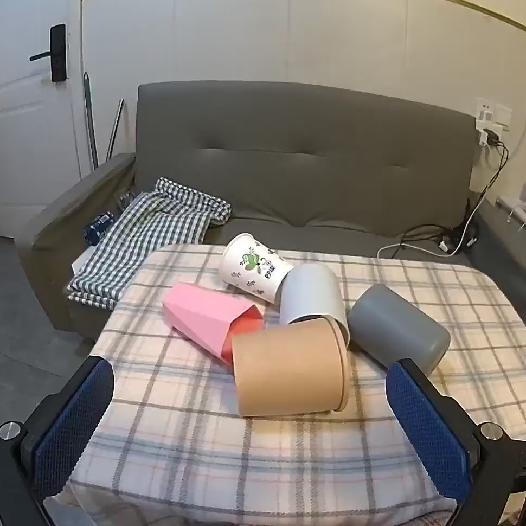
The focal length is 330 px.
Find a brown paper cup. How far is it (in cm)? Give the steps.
Location: (289, 370)
Endpoints: (234, 372), (348, 362)
Span in pixels = √((348 - 234)² + (372 - 362)²) = 114 px
Actual span ≈ 8.8 cm
Depth = focal length × actual span / span in pixels = 330 × 8.8 / 114 = 25.5 cm
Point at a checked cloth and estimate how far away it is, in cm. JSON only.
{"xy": [172, 460], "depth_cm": 23.8}
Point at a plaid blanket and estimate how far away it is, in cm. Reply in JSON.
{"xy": [174, 213], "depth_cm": 96.0}
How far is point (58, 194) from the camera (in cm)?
136.5
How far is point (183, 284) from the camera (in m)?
0.36
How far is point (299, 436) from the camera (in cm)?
26.3
